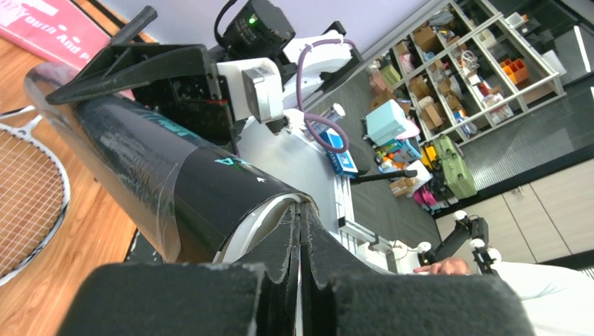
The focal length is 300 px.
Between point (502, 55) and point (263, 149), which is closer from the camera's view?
point (263, 149)

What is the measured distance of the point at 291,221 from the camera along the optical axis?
0.11m

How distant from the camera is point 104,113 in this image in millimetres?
208

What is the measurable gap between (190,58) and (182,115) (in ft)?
0.23

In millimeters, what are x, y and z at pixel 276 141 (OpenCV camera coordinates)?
(-74, -84, 853)

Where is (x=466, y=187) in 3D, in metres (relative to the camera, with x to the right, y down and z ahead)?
(2.128, 0.211, 3.917)

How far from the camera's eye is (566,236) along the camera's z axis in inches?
126.50

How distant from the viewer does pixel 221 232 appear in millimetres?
118

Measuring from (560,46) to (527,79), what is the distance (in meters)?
0.56

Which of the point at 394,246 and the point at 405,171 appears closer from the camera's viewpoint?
the point at 394,246

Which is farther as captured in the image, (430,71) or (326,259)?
(430,71)

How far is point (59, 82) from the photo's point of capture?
25.6 centimetres

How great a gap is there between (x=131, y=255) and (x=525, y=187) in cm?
441.6

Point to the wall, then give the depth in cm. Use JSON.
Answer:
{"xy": [364, 22], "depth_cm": 72.9}

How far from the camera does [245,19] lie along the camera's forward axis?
1.011 ft

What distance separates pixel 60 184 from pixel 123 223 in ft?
0.32

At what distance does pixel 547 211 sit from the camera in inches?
134.80

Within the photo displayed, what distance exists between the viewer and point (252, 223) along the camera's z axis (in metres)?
0.12
